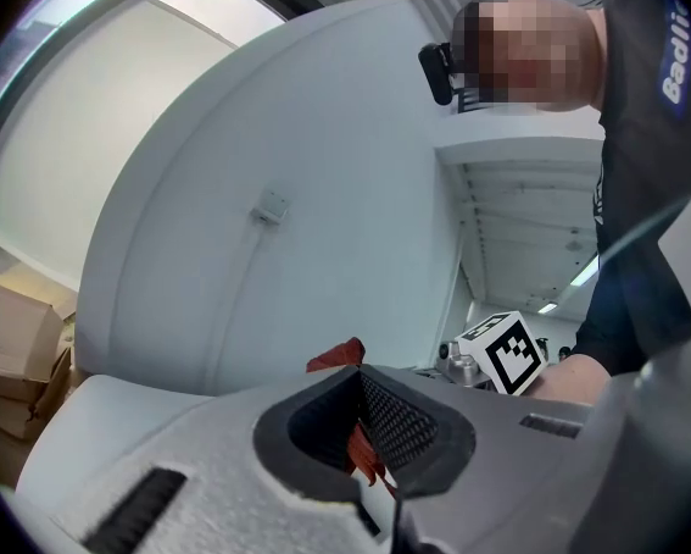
<question>what depth is pixel 472,200 at</question>
<answer>Roughly 1.69 meters</answer>
<question>How far from the camera would you say pixel 464,275 is?</question>
<answer>Roughly 3.14 meters</answer>
<question>distance camera pixel 520,225</question>
<answer>Roughly 1.64 meters</answer>
<question>Work out how far pixel 456,266 is from the camera's viewpoint.</question>
<answer>Roughly 1.83 meters</answer>
